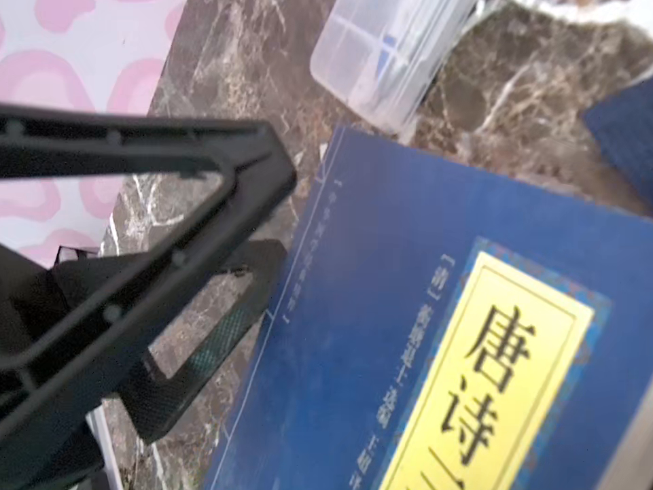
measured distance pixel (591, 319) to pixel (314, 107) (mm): 144
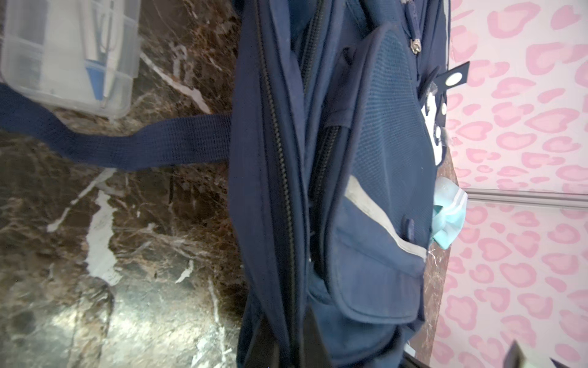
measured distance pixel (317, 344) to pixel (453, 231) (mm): 471
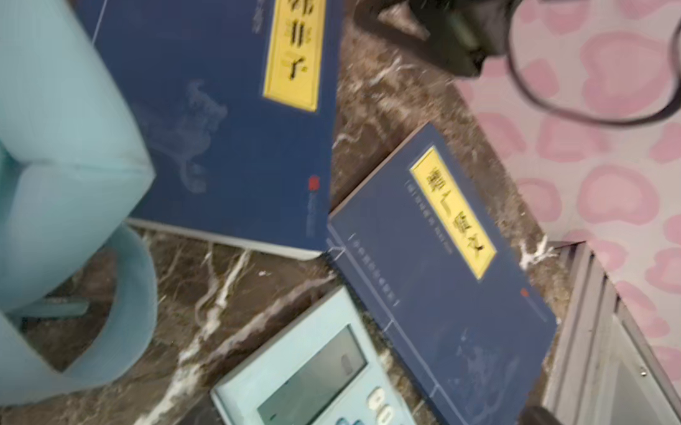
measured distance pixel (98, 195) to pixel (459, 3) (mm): 148
